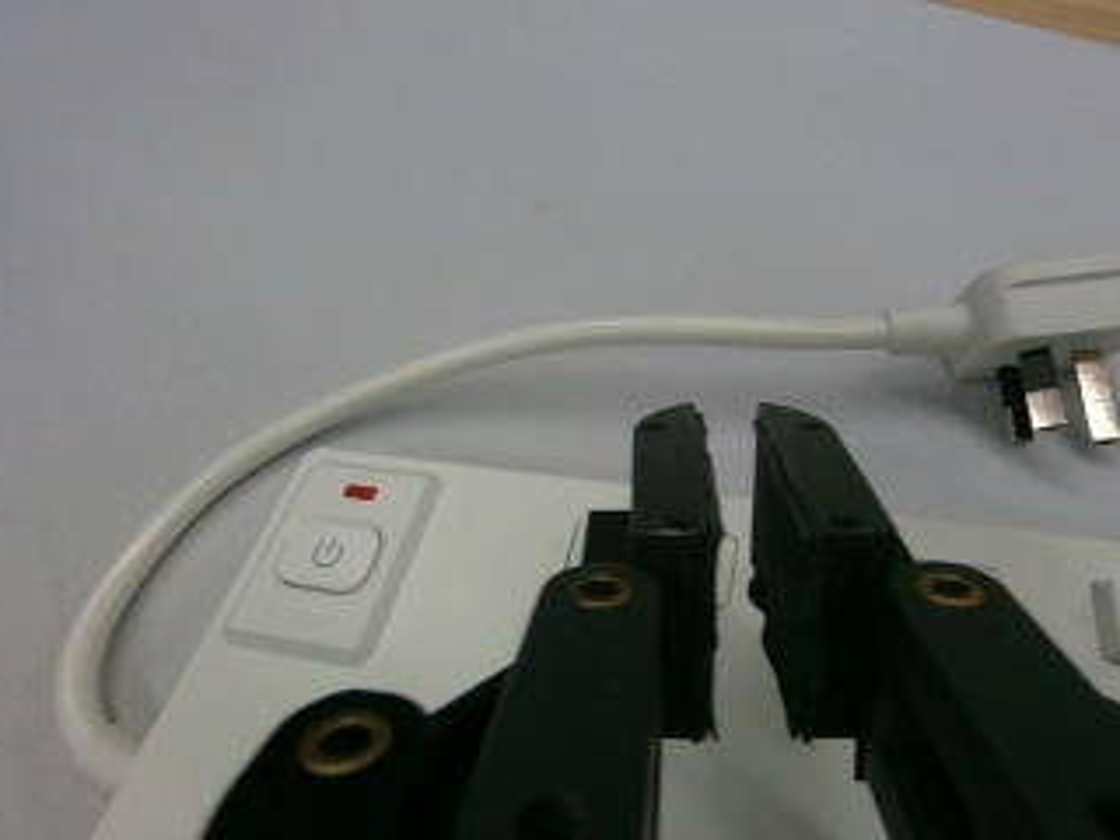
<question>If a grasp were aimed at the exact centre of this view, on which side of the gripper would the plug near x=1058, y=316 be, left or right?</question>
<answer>right</answer>
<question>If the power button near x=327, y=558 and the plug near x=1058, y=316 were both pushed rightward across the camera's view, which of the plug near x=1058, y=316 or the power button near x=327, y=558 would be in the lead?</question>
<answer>the plug</answer>
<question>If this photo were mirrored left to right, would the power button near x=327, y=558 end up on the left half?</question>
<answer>no</answer>
